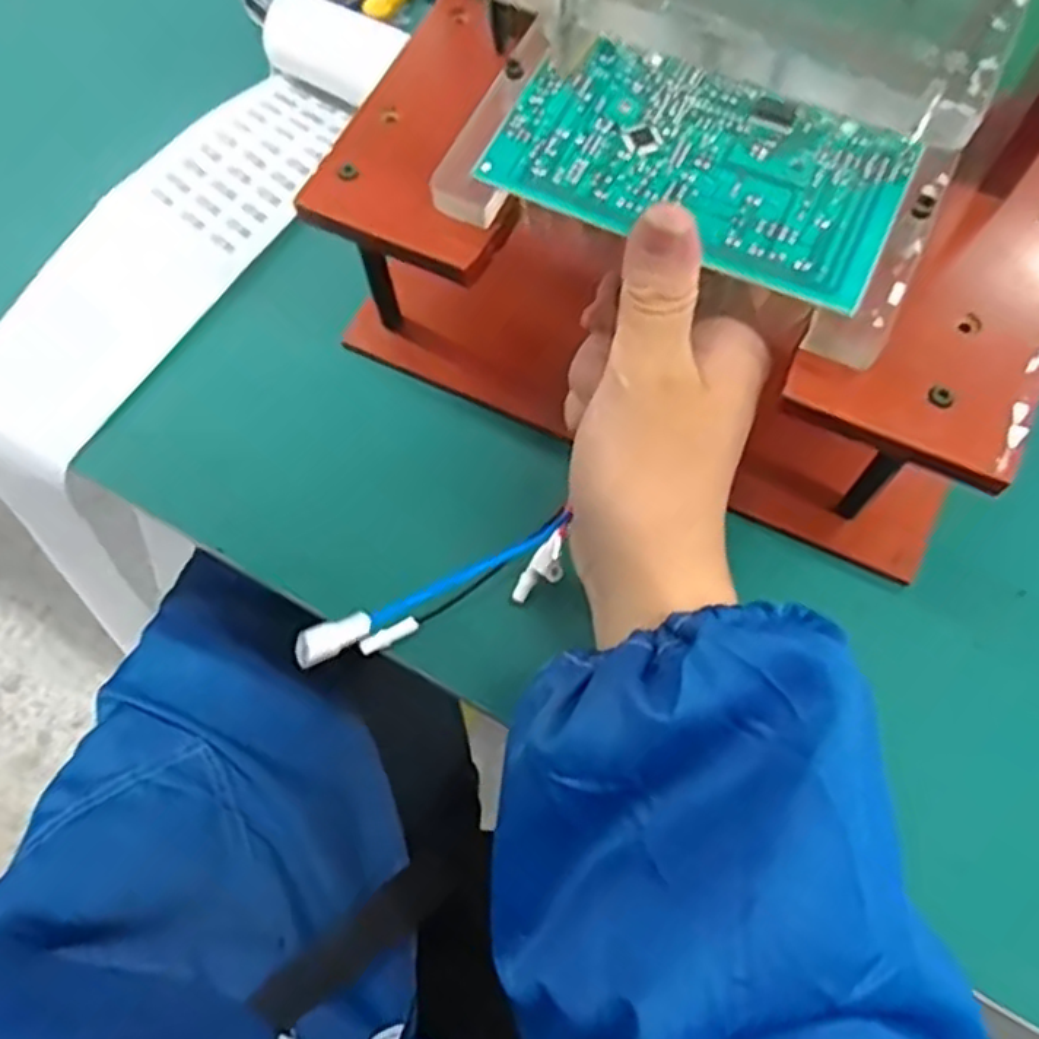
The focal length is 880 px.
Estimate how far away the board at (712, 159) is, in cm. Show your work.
Edge pixels: (516, 99), (889, 230)
Physical size ≈ 12.7 cm
Size in the image = sqrt((889 - 516)^2 + (230 - 99)^2) = 395 px
Distance from the camera = focal length * physical size / size in the image = 880 * 12.7 / 395 = 28.3 cm
